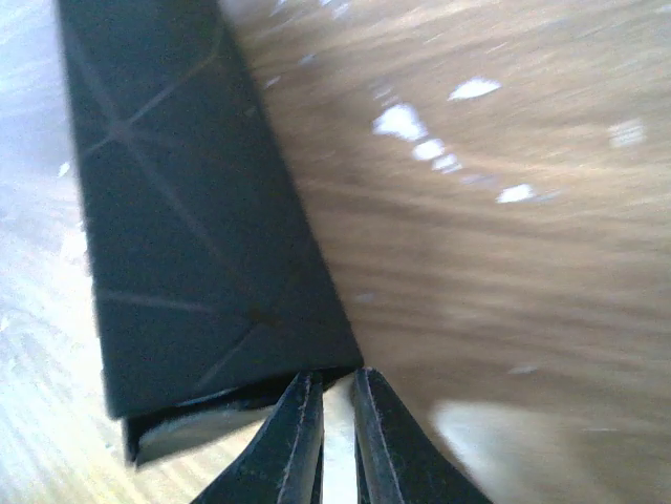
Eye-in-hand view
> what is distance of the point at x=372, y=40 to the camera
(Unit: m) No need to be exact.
0.11 metres
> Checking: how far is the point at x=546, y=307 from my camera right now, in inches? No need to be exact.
3 inches
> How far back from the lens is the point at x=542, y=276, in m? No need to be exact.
0.08 metres
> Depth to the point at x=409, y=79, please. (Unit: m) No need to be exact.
0.10 metres
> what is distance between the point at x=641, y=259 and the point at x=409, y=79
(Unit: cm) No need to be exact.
6 centimetres
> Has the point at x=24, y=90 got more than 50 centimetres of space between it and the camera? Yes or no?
No
